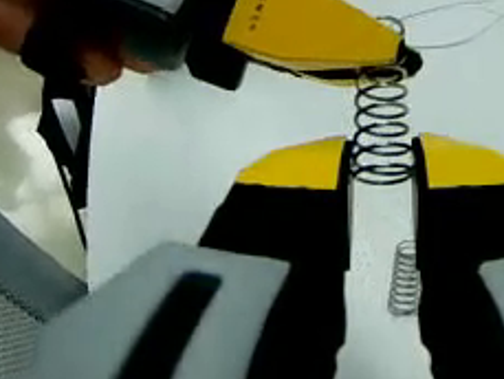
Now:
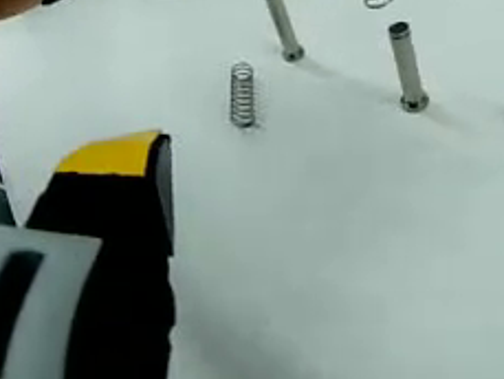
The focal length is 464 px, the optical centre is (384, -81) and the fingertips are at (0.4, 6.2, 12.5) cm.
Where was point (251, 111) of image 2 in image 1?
[413, 295]
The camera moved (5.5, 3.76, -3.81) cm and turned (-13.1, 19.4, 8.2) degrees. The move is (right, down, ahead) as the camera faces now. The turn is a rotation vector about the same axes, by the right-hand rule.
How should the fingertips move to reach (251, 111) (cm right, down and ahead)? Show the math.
In image 1: (413, 295)
Lens distortion: too large to triangulate
Depth ≈ 27.0 cm
Right of the camera ≈ -8.5 cm
Down from the camera ≈ 12.2 cm
From the fingertips = (right, down, depth) - fingertips = (-8.5, 12.2, 27.0) - (0.4, 6.2, 12.5) = (-8.9, 6.0, 14.5) cm
Between the fingers? no
